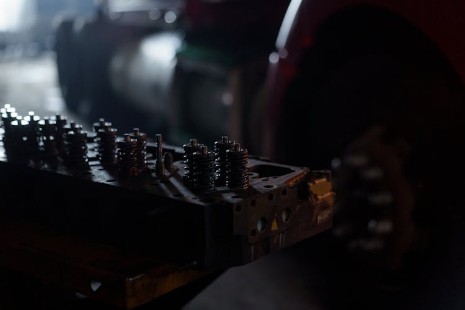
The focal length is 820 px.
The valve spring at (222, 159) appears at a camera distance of 119.9 centimeters.
